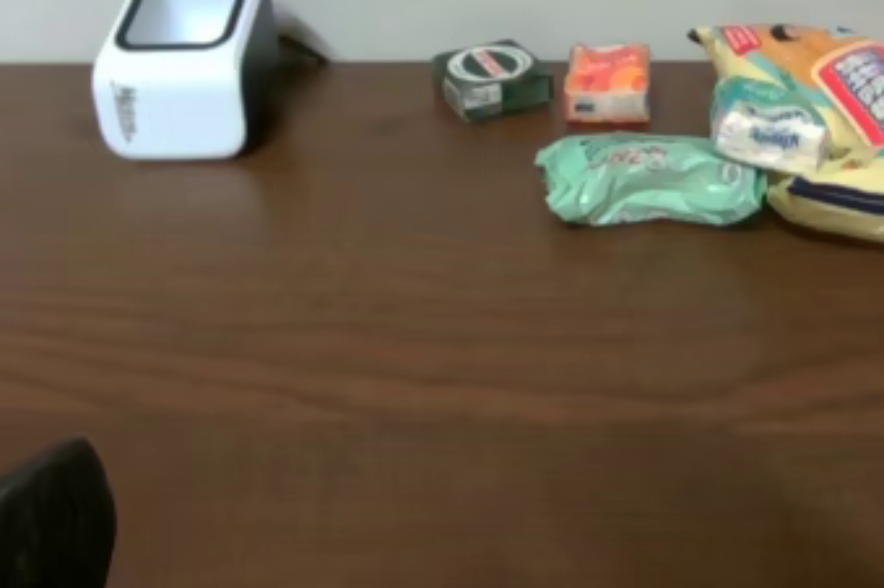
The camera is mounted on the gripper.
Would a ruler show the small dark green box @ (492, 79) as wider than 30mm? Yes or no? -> yes
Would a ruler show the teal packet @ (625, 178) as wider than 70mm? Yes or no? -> no
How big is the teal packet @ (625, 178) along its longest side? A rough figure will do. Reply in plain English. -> Somewhere around 105mm.
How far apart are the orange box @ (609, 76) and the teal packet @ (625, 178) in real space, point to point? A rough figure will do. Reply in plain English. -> Close to 111mm.
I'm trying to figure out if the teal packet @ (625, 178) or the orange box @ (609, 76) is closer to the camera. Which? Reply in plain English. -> The teal packet, it seems.
